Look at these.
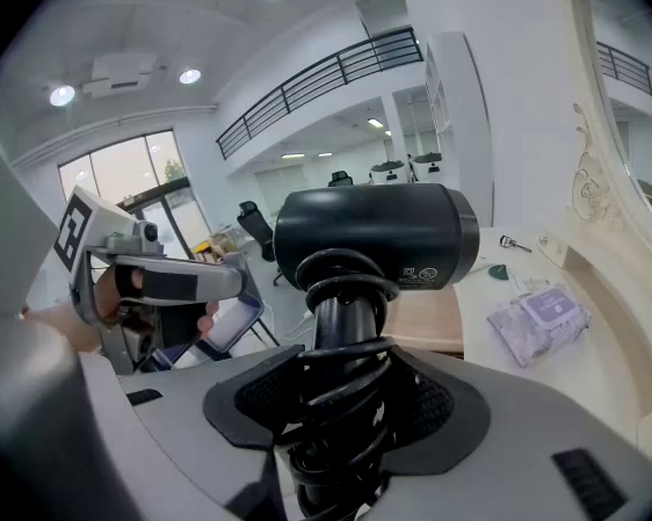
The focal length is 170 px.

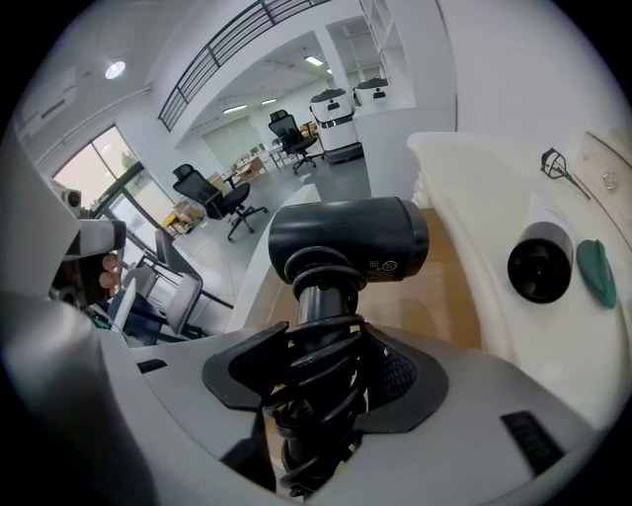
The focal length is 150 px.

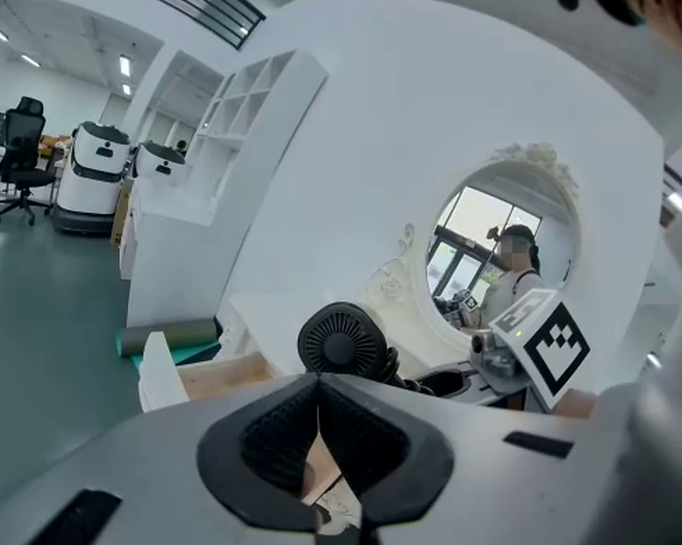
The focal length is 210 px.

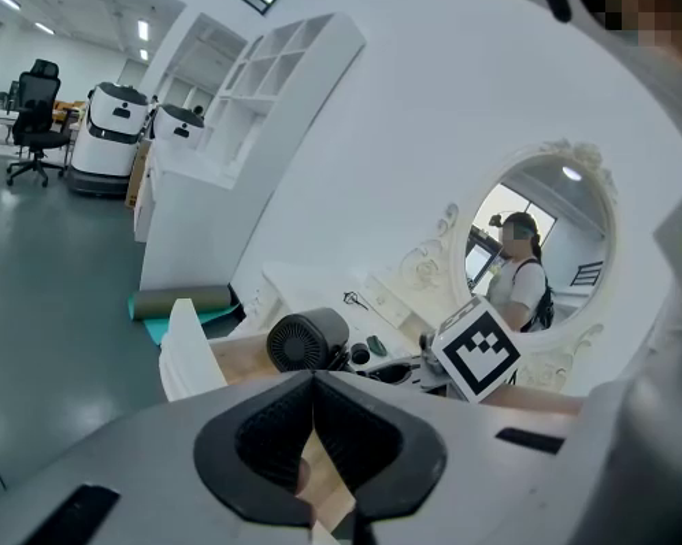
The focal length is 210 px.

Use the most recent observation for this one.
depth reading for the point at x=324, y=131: 0.96 m
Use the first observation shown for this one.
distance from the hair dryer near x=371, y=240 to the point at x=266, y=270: 2.92 m
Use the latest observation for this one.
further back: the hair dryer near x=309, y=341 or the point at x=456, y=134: the point at x=456, y=134
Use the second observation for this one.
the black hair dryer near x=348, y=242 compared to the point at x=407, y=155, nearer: the black hair dryer near x=348, y=242
